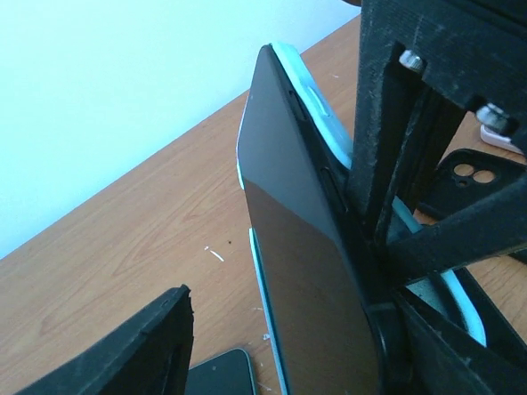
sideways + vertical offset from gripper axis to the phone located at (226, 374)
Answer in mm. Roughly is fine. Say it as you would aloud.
left forty-three millimetres, then down one hundred sixty-one millimetres

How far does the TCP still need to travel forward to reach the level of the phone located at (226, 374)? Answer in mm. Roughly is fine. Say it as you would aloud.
ninety-seven millimetres

